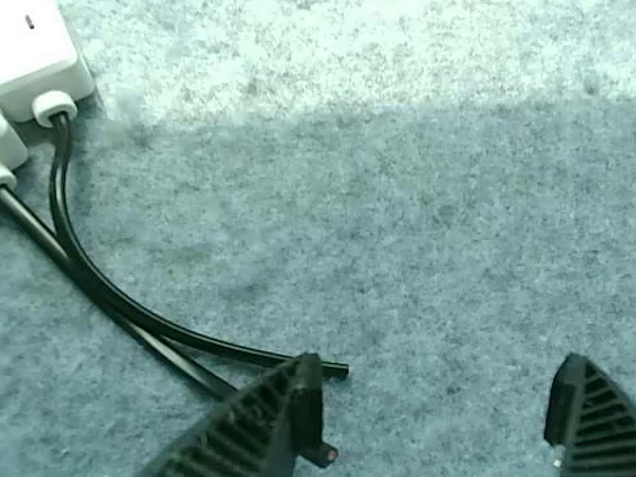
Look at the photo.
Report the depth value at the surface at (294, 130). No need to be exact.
0.19m from the camera.
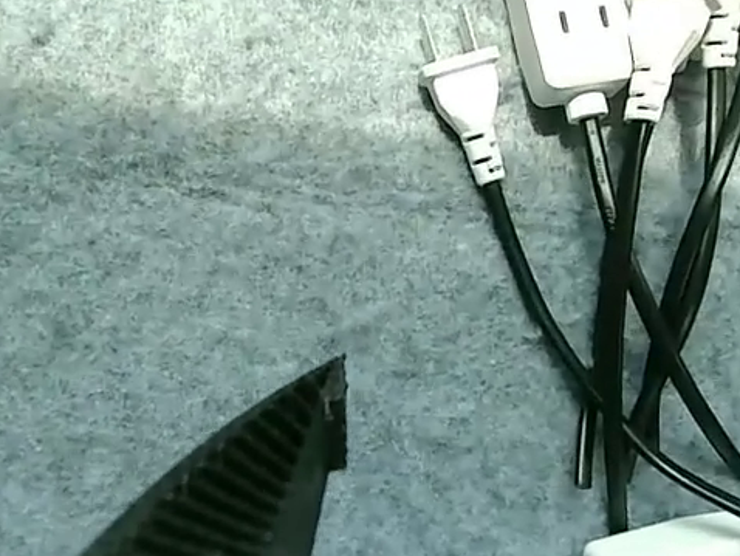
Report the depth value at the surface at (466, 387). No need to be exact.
0.21m from the camera.
